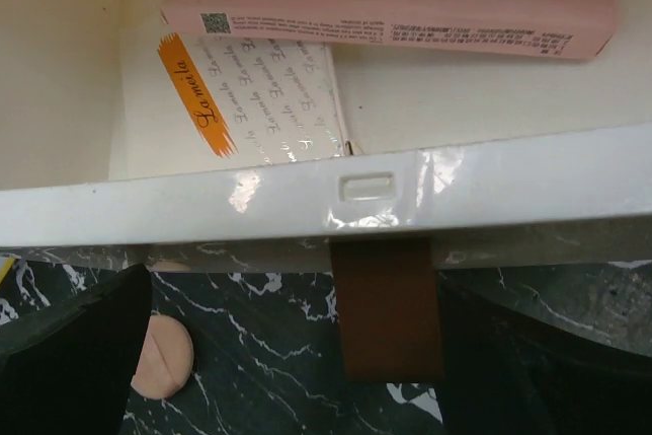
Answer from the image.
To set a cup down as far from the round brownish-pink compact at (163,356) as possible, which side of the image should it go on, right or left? right
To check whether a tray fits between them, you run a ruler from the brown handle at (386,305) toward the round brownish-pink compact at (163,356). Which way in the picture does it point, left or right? left
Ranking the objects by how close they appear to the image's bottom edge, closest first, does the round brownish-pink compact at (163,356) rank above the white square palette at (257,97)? yes
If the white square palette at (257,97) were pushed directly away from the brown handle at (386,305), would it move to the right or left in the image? left
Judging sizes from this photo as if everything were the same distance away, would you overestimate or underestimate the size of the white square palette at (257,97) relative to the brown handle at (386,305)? underestimate
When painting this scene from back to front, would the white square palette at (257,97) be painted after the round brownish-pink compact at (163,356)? yes
